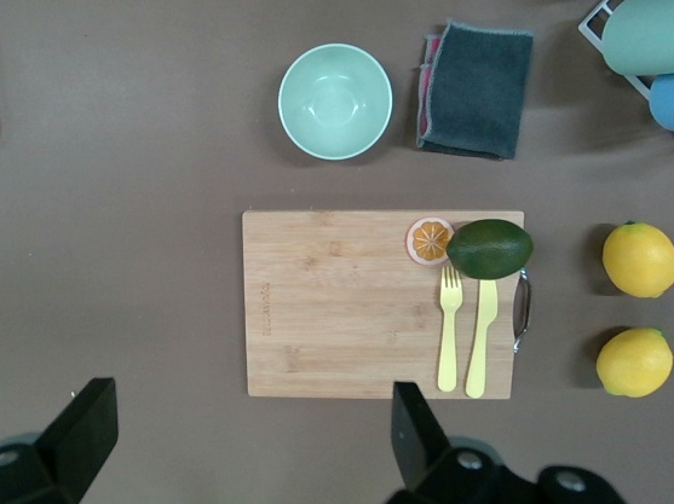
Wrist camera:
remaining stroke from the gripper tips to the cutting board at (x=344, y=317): 400 mm
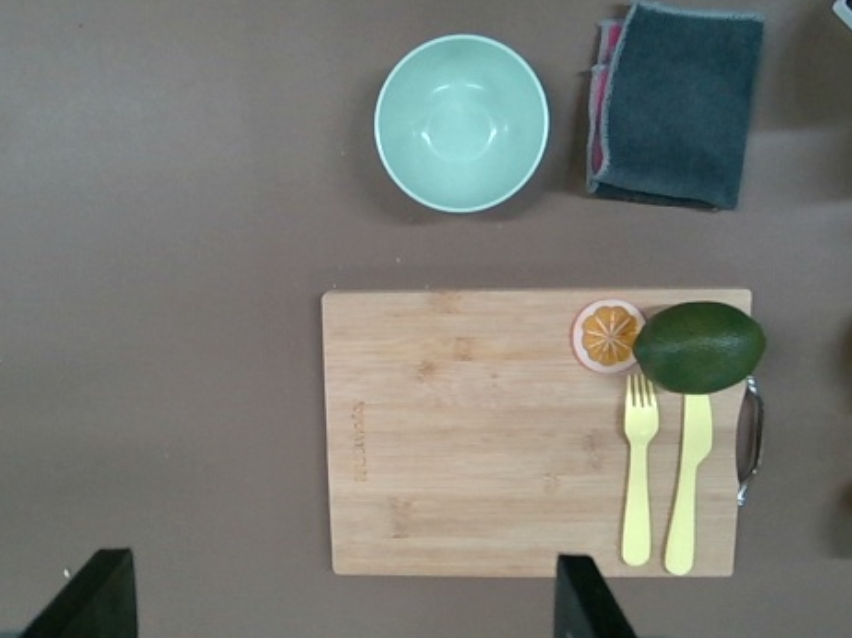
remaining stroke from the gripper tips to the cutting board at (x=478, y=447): 400 mm
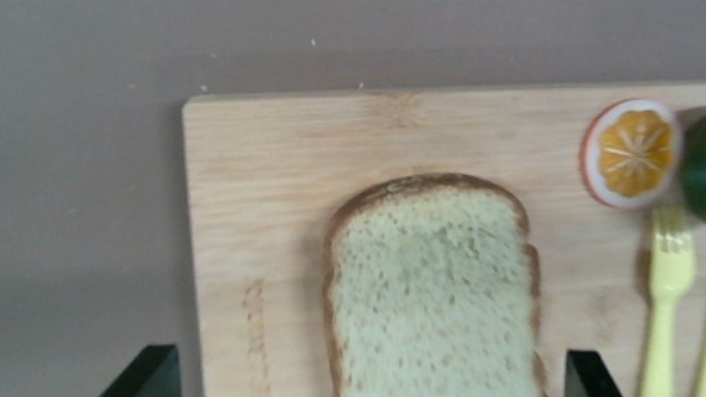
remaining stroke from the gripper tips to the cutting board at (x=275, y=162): 148 mm
